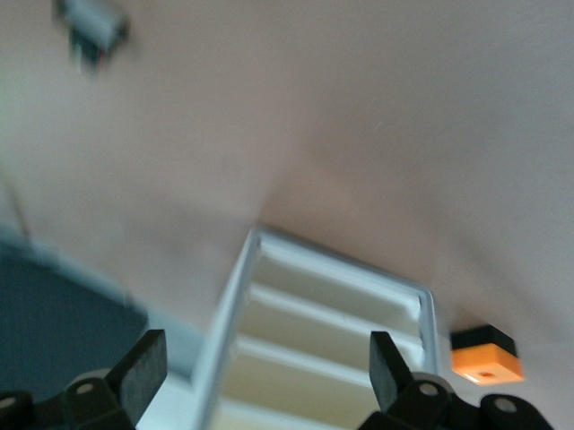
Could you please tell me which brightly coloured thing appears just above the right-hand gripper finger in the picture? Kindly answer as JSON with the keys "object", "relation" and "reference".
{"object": "orange and black block", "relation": "above", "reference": "right-hand gripper finger"}
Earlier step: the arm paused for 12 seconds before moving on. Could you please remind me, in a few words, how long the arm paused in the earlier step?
12 seconds
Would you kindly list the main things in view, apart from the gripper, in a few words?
Two-tone block, pale framed item, dark panel, blurry greyish object
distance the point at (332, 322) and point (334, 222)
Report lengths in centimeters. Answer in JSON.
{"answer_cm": 13}
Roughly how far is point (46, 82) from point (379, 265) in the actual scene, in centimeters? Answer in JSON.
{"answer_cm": 46}
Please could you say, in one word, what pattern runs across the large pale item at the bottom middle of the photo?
Stripes
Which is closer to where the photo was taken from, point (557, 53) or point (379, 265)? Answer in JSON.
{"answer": "point (557, 53)"}
